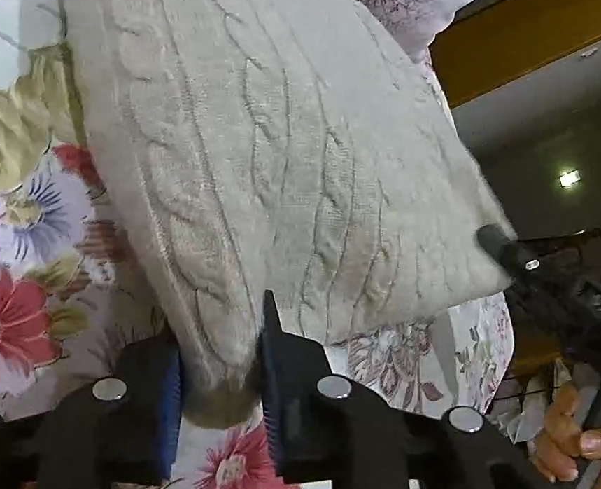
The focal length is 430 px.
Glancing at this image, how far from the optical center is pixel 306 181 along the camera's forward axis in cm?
15.2

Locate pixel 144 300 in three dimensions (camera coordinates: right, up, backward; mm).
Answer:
(-53, -20, -143)

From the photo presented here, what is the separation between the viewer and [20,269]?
10.9 cm

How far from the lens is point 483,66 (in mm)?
1569

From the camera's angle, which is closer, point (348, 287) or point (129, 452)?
point (129, 452)

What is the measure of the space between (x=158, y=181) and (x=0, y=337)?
6.6 cm

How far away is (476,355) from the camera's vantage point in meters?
0.414

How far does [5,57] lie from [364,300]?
0.554 feet

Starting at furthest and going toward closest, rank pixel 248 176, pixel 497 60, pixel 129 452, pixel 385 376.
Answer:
pixel 497 60 → pixel 385 376 → pixel 248 176 → pixel 129 452

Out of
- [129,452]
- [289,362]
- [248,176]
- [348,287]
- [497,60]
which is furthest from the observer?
[497,60]

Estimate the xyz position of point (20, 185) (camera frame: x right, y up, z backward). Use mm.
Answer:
(-87, 17, -113)

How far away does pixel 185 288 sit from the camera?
0.106 metres

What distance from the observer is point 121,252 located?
0.457 feet

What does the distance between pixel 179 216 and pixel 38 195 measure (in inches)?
2.03

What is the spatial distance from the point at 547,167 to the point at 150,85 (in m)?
3.428

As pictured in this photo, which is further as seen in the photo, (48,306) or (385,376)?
(385,376)

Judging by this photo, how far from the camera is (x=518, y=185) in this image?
10.056 ft

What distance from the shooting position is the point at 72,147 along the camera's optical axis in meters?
0.131

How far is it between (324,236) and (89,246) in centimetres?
8.4

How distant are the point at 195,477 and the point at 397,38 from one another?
15.37 inches

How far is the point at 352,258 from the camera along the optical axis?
0.561 ft

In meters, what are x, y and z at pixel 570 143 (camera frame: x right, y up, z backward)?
(2.055, 0.664, -2.707)

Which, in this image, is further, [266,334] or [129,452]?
[266,334]
